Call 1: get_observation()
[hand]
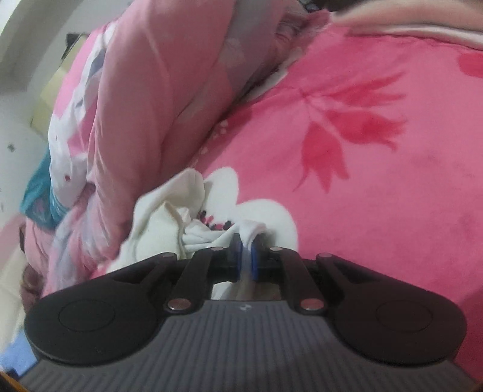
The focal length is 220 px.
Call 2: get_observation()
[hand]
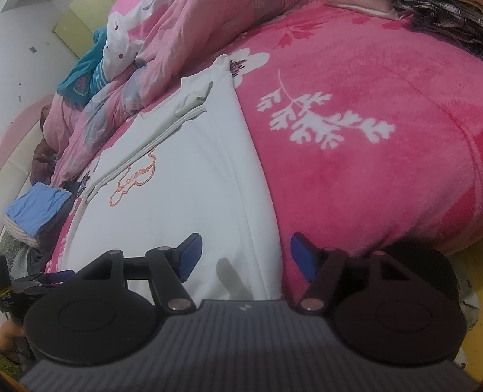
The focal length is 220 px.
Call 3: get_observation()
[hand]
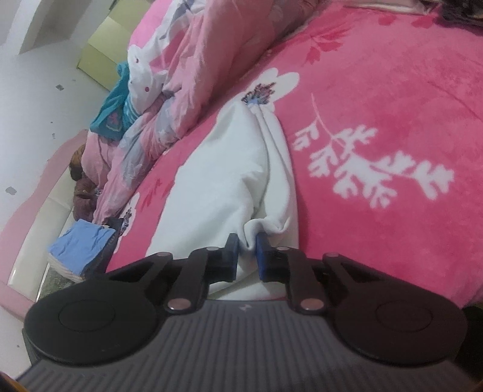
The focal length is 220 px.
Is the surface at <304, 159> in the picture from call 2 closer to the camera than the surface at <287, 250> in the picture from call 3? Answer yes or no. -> No
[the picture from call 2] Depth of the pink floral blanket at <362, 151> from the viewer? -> Approximately 16.8 centimetres
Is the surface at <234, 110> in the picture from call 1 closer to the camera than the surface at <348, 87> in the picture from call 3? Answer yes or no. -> No
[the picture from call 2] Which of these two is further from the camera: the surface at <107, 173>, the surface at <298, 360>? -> The surface at <107, 173>
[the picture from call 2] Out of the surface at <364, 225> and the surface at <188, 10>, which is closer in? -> The surface at <364, 225>
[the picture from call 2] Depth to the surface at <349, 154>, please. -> Approximately 17.4 centimetres
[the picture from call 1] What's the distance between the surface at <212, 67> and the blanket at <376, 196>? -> Approximately 29.2 centimetres
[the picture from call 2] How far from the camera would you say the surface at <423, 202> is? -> Approximately 12.0 centimetres
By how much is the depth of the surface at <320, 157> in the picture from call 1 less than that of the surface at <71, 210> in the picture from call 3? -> 94.7 centimetres
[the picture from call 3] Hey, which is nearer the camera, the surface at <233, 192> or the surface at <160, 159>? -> The surface at <233, 192>
